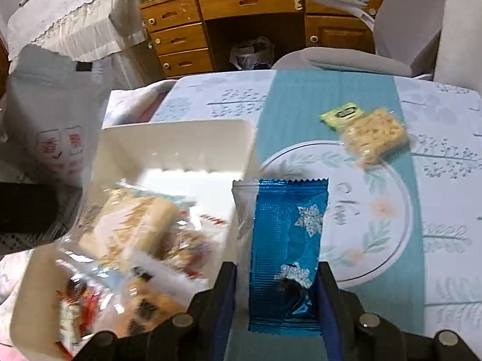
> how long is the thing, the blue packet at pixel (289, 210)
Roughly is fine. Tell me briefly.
Maybe 3 inches.
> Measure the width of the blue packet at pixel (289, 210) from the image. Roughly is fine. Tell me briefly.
Roughly 1 inch.
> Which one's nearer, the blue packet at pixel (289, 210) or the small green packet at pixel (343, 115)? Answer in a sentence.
The blue packet is closer to the camera.
